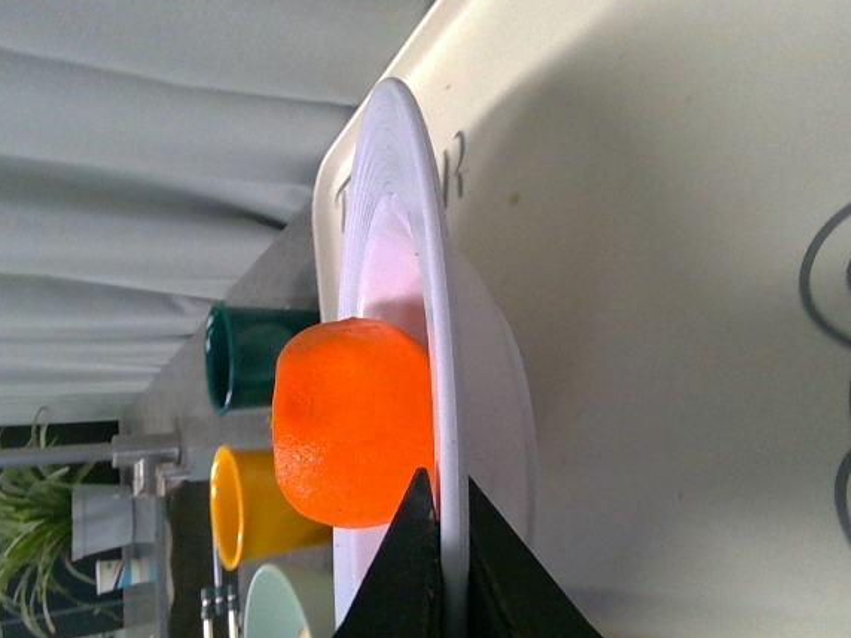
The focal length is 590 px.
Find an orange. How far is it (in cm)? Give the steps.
Position in the image: (353, 430)
Opposite edges: (347, 320), (358, 527)
Apparent size = sqrt((358 - 347)**2 + (527 - 320)**2) = 207 px
Real size ~ 5.6 cm
Distance from the camera = focal length * real size / apparent size = 590 * 5.6 / 207 = 16.0 cm
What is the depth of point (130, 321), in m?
0.663
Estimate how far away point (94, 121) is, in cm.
29.7
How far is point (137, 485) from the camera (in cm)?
82.1
